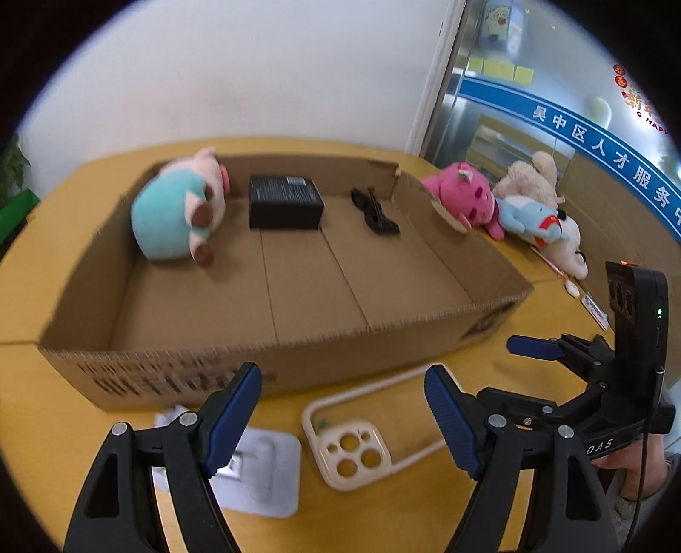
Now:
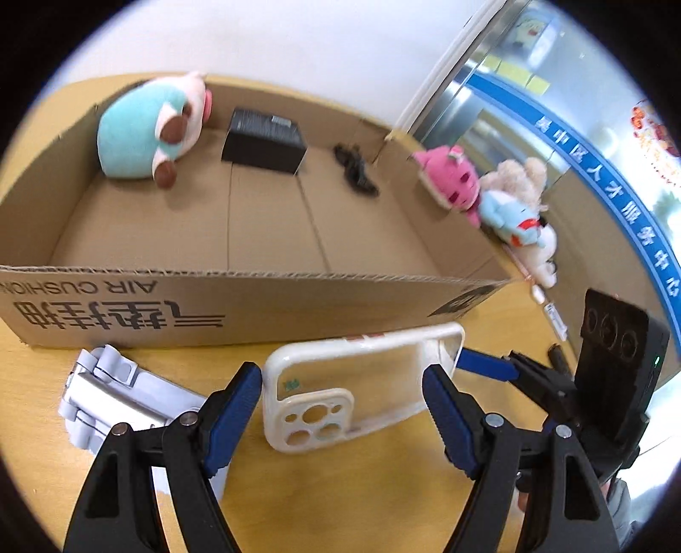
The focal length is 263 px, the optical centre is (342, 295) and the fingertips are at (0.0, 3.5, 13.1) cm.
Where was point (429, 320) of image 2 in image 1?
[462, 343]
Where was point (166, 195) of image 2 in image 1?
[207, 271]
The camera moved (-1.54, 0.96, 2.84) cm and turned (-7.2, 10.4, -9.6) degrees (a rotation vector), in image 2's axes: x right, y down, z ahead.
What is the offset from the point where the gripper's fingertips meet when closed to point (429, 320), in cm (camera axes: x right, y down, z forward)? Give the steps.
Match in image 1: (462, 343)
Lens distortion: too large to triangulate
Depth by eye ≈ 24.4 cm
Right of the camera ≈ 8.5 cm
Down from the camera ≈ 2.5 cm
From the fingertips = (right, down, depth) − fingertips = (8.5, 2.5, 24.4) − (0.0, 3.5, 13.1) = (8.5, -1.0, 11.3) cm
Would the fingertips close on that exact spot? no
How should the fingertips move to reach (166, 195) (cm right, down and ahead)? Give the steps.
Match in image 1: (207, 271)
Lens distortion: too large to triangulate
Depth by eye ≈ 19.5 cm
Right of the camera ≈ -16.7 cm
Down from the camera ≈ -9.4 cm
From the fingertips = (right, down, depth) − fingertips = (-16.7, -9.4, 19.5) − (0.0, 3.5, 13.1) = (-16.7, -12.9, 6.4) cm
Would the fingertips close on that exact spot? no
